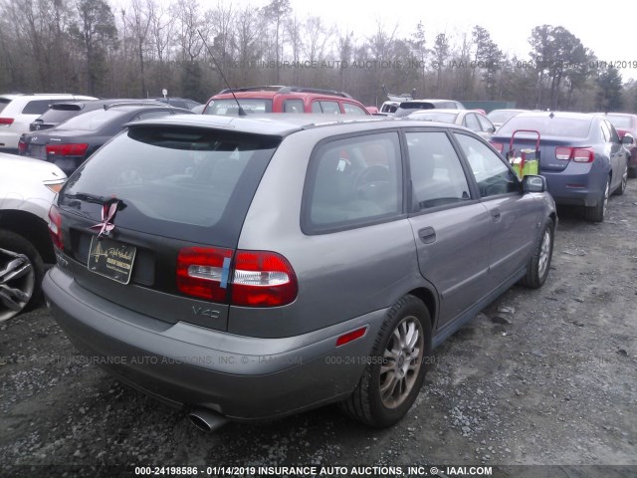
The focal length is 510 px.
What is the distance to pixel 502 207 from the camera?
3889 millimetres

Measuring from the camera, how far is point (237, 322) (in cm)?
211

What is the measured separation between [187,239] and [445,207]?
1710 millimetres

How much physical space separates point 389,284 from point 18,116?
34.4 ft

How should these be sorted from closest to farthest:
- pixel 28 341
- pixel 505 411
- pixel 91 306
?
1. pixel 91 306
2. pixel 505 411
3. pixel 28 341

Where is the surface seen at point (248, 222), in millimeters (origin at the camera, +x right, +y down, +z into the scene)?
(-293, -69, 2117)

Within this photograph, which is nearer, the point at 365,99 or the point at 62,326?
the point at 62,326

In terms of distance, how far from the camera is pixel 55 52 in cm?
2991

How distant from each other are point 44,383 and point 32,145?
198 inches

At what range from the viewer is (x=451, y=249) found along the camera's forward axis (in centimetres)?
312

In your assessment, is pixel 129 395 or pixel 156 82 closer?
pixel 129 395

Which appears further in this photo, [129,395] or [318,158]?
[129,395]

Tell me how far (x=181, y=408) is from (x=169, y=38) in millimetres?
37679

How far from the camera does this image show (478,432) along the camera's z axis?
2.82m

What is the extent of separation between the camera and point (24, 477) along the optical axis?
240cm

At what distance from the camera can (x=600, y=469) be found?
8.40ft

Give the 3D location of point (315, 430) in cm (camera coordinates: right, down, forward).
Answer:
(-2, 105, 277)

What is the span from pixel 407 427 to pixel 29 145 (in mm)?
6667

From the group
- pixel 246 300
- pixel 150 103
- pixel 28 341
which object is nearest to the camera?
pixel 246 300

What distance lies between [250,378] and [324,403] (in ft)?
1.69

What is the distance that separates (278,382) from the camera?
6.97 feet

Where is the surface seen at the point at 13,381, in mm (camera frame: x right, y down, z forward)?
(-1922, 900, 3193)

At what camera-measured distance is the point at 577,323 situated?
4352 millimetres
